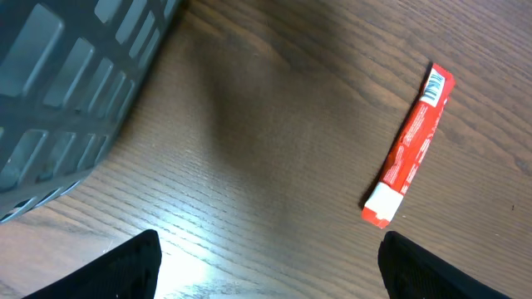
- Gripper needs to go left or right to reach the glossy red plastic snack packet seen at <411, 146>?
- Right
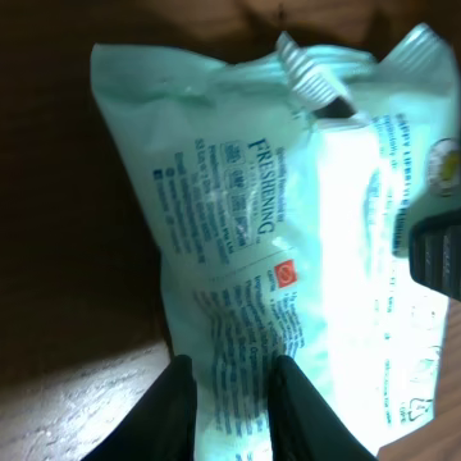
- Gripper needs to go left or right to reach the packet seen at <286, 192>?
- Right
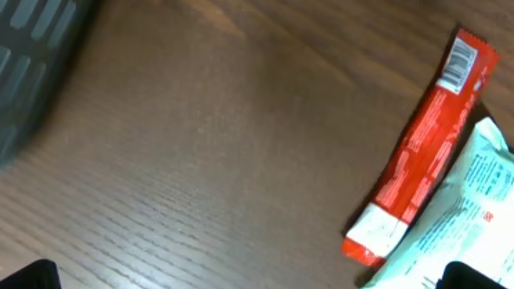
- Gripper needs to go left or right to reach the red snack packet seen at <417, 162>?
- Right
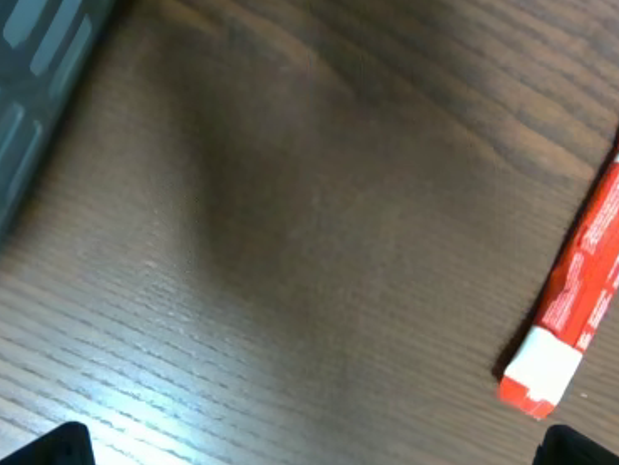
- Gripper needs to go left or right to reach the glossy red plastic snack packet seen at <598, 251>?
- Right
